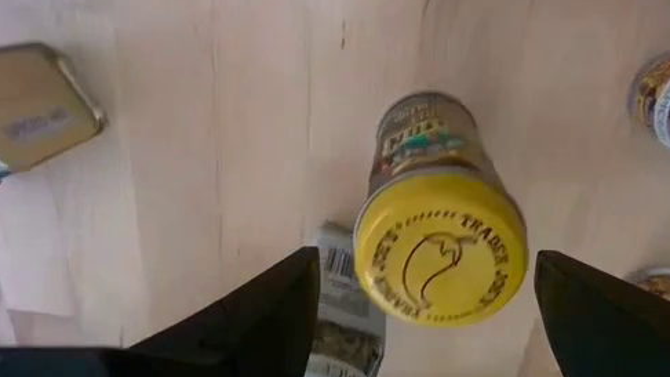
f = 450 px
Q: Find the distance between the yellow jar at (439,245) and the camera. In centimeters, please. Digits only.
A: 12.0
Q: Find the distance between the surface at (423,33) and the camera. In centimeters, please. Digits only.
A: 20.0
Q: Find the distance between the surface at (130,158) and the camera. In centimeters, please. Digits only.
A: 24.6
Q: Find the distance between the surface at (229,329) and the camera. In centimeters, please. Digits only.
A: 6.7
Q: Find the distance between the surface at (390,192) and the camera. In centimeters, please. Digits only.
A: 12.3
